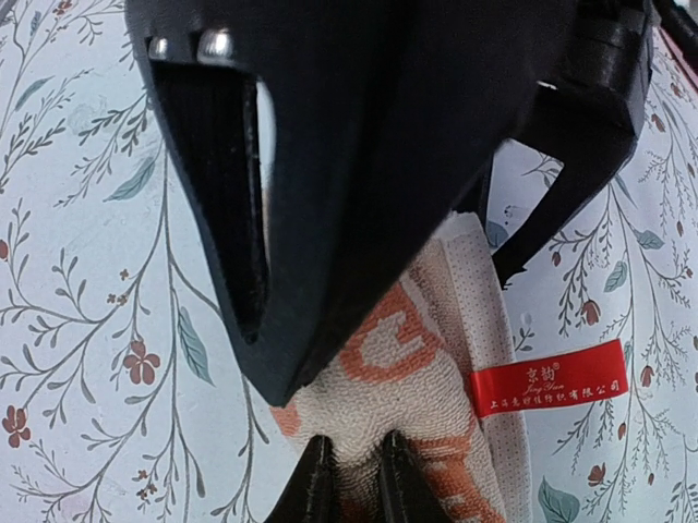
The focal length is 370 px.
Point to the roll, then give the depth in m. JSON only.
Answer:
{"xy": [436, 403], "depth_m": 0.084}

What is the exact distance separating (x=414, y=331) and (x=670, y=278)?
177mm

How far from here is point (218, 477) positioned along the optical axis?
110 millimetres

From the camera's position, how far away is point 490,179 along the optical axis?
15.1 cm

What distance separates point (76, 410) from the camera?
0.352 ft

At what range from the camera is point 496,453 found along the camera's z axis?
0.329 feet

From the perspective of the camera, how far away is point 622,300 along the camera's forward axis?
14.6 cm

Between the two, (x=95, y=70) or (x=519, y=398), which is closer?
(x=519, y=398)

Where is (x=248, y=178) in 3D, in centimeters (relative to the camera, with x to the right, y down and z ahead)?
(-1.9, -1.5, 6.5)

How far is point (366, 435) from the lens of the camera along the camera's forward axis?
8.1 centimetres

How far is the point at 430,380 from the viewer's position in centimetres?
8.4

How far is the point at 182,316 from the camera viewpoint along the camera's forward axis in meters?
0.122

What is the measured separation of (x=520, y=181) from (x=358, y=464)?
13.5 centimetres

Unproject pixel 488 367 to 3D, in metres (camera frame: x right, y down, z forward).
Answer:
(0.043, 0.034, 0.108)

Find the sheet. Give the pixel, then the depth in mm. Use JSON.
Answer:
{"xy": [589, 441], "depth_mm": 128}

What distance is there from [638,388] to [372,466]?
15.0cm

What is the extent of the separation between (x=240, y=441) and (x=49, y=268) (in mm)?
104

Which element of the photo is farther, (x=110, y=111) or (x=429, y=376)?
(x=110, y=111)
